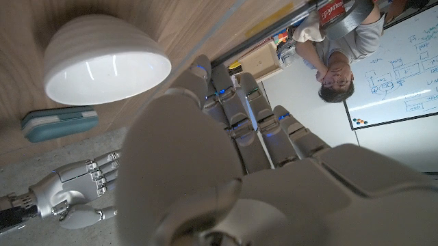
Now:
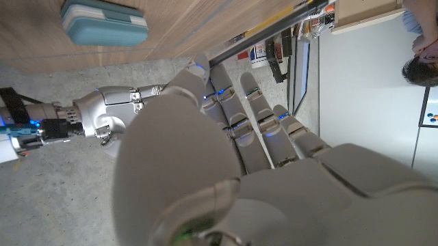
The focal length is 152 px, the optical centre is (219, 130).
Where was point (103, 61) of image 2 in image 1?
[62, 142]
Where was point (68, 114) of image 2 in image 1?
[24, 201]
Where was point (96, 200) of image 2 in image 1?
out of view
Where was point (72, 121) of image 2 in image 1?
[27, 207]
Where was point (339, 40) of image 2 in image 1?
[276, 79]
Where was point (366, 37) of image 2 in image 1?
[293, 74]
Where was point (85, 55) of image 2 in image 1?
[42, 143]
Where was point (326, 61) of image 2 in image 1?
[272, 95]
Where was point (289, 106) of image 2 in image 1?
hidden
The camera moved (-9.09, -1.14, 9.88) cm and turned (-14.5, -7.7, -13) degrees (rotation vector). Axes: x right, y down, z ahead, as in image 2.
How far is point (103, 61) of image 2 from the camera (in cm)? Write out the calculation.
In image 1: (62, 142)
Lens distortion: small, but non-square pixels can throw off triangulation
Depth by eye ≈ 59.0 cm
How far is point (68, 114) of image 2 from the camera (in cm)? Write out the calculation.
In image 1: (24, 201)
Lens distortion: small, but non-square pixels can throw off triangulation
Depth by eye ≈ 23.9 cm
